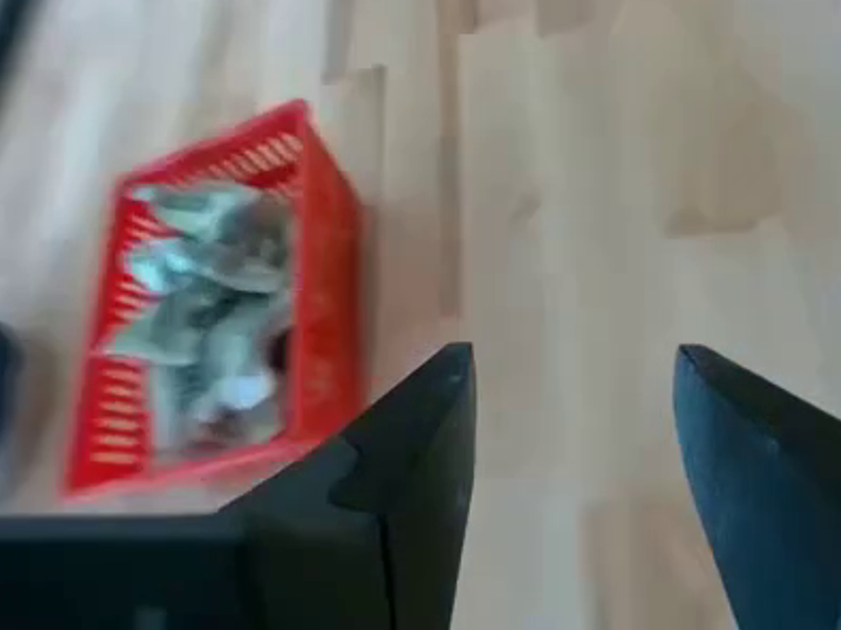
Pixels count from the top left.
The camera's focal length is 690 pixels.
The real width of the red basket is roughly 0.11m.
